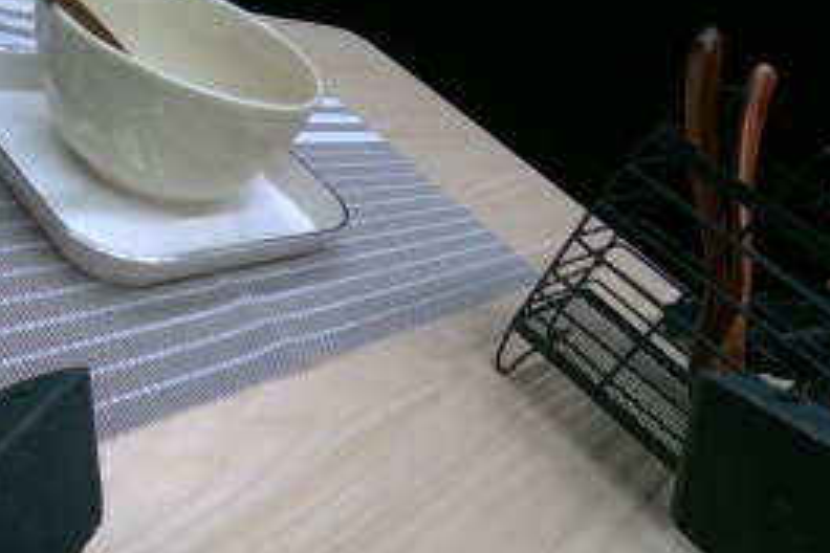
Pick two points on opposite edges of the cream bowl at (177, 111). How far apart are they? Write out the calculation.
Real size ~ 11.3 cm
Edge pixels: (45, 91), (322, 91)
Apparent size = 322 - 45 = 277 px
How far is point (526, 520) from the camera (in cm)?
25.9
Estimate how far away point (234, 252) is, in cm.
27.2
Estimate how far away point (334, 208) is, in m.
0.336
